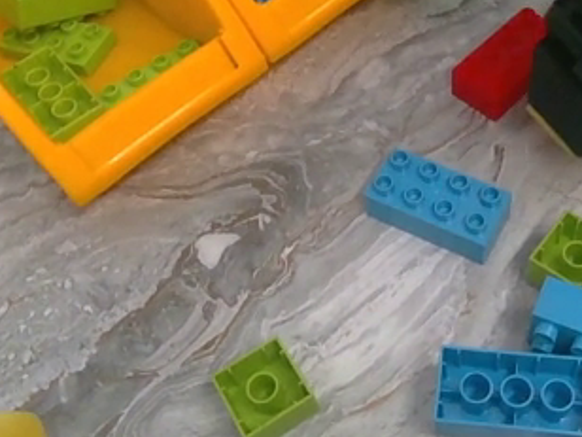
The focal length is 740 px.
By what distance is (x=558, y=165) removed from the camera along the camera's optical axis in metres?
0.362

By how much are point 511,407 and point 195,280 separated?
0.161 m

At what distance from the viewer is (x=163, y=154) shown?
1.356 feet

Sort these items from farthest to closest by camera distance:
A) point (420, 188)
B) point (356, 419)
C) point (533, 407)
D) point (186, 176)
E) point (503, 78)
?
point (186, 176) → point (503, 78) → point (420, 188) → point (356, 419) → point (533, 407)

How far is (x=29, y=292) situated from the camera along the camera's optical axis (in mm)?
382

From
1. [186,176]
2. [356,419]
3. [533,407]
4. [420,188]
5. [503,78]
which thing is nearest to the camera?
[533,407]

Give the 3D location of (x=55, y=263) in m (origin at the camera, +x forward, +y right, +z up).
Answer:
(0.388, -0.114, -0.022)

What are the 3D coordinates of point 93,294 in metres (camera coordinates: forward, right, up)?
(0.375, -0.093, -0.036)

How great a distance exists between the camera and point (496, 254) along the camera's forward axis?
0.343 metres

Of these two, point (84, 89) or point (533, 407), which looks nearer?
point (533, 407)

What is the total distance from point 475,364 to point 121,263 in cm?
18.0

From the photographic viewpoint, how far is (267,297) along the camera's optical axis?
35.5 cm

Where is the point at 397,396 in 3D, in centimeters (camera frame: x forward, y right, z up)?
(31.8, 4.6, -7.6)

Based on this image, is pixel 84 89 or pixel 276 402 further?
pixel 84 89

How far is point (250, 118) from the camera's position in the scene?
0.416 meters

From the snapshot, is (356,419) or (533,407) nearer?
(533,407)

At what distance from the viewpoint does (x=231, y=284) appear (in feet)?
1.189

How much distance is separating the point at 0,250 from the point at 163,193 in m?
0.084

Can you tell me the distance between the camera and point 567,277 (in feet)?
1.029

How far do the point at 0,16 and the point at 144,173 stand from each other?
142 mm

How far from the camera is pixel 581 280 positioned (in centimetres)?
31.3

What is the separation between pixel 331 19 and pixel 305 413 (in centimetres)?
21.7

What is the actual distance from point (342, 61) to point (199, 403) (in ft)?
0.674
